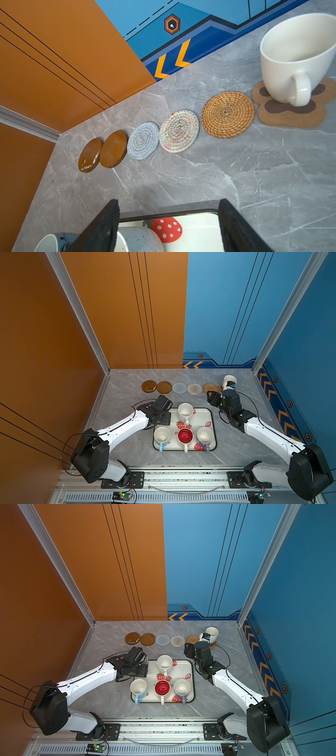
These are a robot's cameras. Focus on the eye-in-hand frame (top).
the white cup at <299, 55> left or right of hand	right
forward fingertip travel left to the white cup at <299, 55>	192 mm
